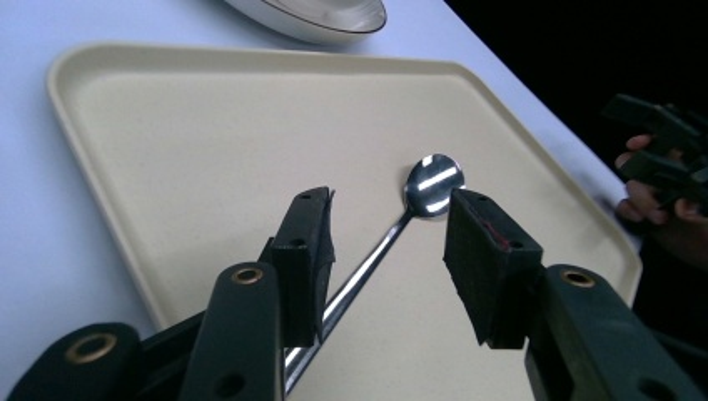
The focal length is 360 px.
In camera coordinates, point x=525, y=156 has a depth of 36.5 cm.
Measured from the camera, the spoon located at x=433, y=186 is 22.9 cm away.
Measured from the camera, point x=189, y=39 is 21.4 cm away.
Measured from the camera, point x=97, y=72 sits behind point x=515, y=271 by 8.8 cm.
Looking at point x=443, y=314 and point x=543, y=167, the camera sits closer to point x=443, y=314.
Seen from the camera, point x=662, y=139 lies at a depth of 34.3 cm.
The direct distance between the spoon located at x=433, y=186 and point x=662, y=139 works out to 27.5 cm.
